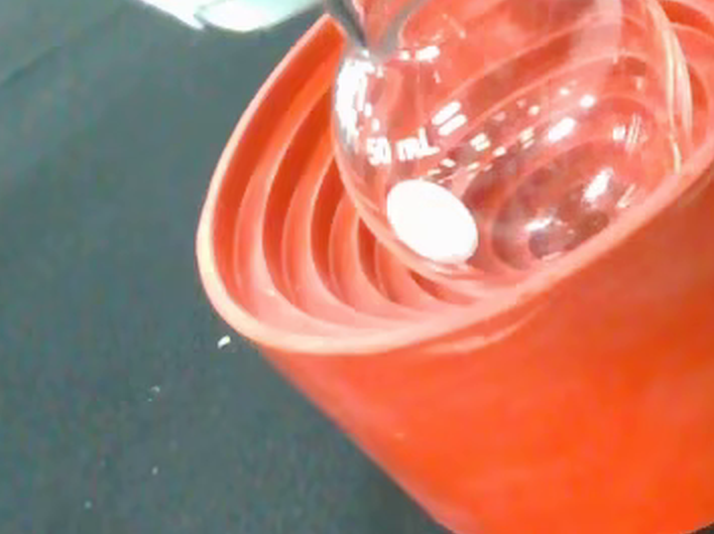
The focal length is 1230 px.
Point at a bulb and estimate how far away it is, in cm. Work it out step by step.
Location: (513, 97)
Edges: (345, 186), (653, 2)
Span in the image = √((653 - 345)² + (186 - 2)²) = 359 px
Physical span ≈ 4.7 cm
Distance from the camera = focal length × physical span / span in the image = 1230 × 4.7 / 359 = 16.1 cm
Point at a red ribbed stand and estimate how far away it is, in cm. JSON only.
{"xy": [589, 406], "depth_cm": 14.6}
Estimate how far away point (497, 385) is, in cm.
14.3
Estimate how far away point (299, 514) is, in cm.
21.0
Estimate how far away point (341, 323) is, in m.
0.163
